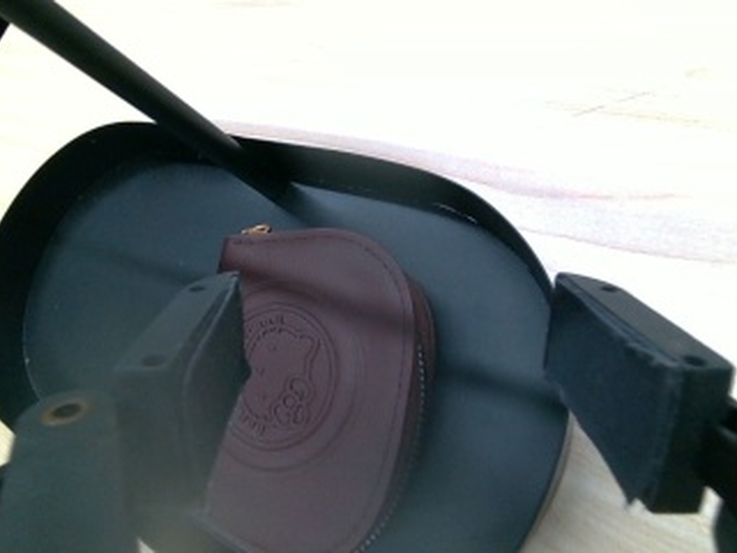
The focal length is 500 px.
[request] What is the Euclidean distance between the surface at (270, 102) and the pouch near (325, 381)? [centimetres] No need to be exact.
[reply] 16 cm
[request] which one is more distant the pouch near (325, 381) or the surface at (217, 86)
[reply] the surface at (217, 86)
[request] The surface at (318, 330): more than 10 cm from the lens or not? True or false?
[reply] true
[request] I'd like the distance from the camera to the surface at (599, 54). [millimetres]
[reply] 190 mm
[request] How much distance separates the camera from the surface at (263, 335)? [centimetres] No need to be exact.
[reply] 17 cm
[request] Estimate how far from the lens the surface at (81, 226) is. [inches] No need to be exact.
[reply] 11 in
